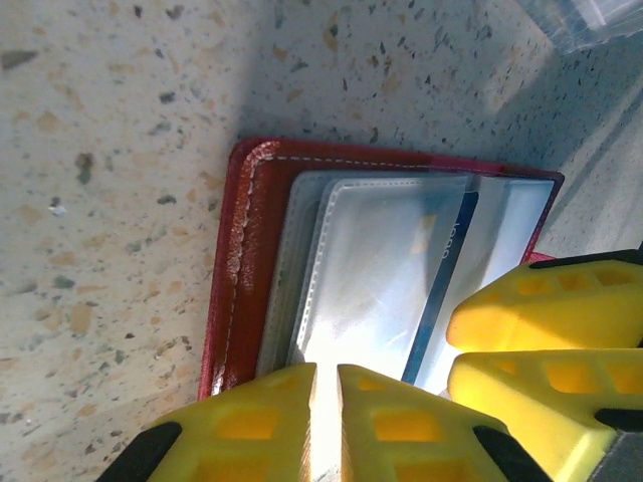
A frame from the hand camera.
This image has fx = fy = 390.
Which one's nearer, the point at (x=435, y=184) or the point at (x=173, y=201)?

point at (x=173, y=201)

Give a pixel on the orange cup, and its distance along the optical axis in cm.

can't see any orange cup

